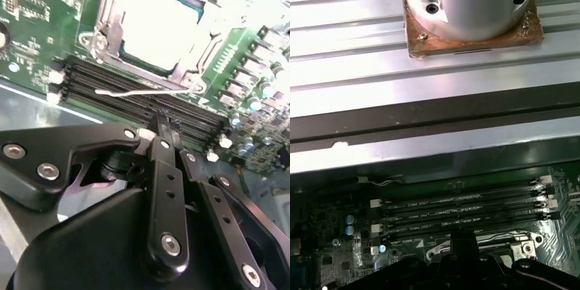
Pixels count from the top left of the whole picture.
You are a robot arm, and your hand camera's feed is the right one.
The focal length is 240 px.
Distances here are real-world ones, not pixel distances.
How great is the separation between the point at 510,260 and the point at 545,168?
0.088 metres

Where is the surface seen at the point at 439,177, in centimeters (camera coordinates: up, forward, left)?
(-2.8, 21.1, -0.4)

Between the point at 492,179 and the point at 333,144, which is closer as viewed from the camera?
the point at 333,144

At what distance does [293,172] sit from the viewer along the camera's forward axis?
0.257 feet

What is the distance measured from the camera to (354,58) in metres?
0.280

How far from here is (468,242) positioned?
123 mm

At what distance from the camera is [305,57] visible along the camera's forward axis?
0.928ft

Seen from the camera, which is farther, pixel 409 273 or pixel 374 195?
pixel 374 195

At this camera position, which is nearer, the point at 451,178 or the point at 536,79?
the point at 451,178

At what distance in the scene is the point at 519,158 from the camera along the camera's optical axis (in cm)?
17.0

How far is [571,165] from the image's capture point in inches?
8.53

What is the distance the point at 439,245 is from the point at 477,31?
22.1 centimetres

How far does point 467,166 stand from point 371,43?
199 millimetres

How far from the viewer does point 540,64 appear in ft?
0.868

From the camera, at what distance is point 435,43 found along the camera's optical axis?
10.70 inches

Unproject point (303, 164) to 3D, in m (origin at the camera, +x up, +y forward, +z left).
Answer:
(-0.006, 0.078, 0.042)

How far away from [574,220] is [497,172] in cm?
8.0
